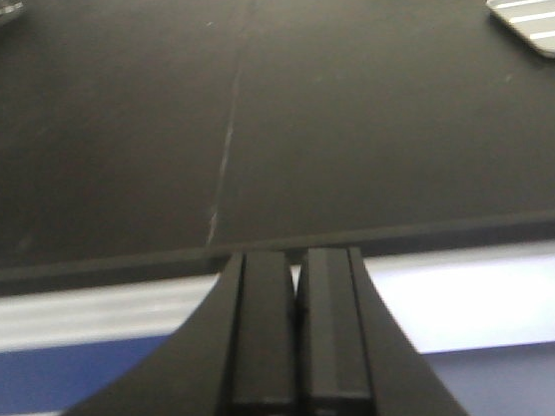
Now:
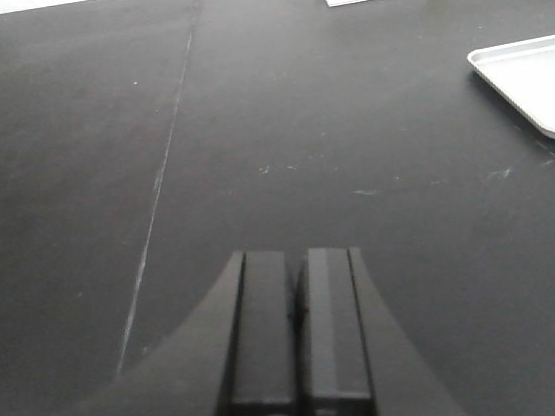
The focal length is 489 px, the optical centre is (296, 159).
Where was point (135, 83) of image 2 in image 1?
[210, 24]
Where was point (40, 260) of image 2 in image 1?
[155, 129]
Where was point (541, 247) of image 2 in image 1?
[525, 121]
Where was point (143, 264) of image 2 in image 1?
[230, 132]
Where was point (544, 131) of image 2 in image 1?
[541, 51]
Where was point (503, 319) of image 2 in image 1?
[490, 158]
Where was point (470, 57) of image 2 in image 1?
[489, 2]
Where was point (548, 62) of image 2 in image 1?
[554, 7]
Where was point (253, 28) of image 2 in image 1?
out of view
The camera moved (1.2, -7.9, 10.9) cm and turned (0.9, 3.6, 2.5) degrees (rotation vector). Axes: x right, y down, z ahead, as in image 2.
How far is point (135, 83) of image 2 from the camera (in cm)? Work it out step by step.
In image 1: (210, 24)
Lens distortion: small
Corrected for the turn = (210, 24) rotated by (-0.9, -3.6, -2.5) degrees = (173, 35)
Disparity in y = 35 - 83 = -48 px
Pixels from centre = 35 - 159 = -124 px
Depth = (focal length × move down - pixels from centre × move ahead) / disparity = (489 × (-7.9) - (-124) × 10.9) / (-48) = (-3863.1 - (-1351.6)) / (-48) = -2511.5 / (-48) = 52.3 cm
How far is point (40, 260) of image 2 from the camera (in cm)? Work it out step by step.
In image 1: (155, 129)
Lens distortion: small
Corrected for the turn = (155, 129) rotated by (-0.9, -3.6, -2.5) degrees = (120, 143)
Disparity in y = 143 - 260 = -117 px
Pixels from centre = 143 - 159 = -16 px
Depth = (focal length × move down - pixels from centre × move ahead) / disparity = (489 × (-7.9) - (-16) × 10.9) / (-117) = (-3863.1 - (-174.4)) / (-117) = -3688.7 / (-117) = 31.5 cm
